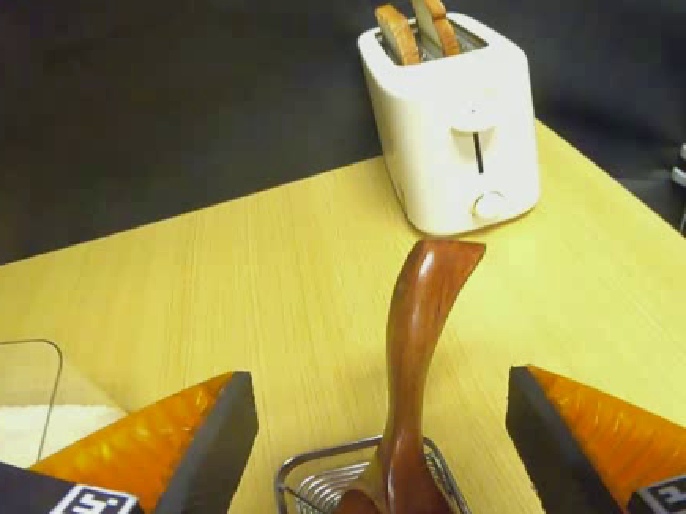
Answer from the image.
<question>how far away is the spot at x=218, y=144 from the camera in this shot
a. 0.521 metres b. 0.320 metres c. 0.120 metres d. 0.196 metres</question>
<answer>a.</answer>
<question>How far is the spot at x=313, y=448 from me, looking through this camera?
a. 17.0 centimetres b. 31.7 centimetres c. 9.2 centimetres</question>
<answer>b.</answer>
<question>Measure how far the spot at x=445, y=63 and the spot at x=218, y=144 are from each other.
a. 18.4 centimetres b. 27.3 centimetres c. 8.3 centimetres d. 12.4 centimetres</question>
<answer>b.</answer>
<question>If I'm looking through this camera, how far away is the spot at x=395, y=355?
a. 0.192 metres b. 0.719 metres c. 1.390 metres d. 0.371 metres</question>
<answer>a.</answer>
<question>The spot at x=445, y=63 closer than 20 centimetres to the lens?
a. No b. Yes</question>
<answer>a.</answer>
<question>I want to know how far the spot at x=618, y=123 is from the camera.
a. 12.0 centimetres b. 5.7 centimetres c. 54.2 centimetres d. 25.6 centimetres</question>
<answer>c.</answer>
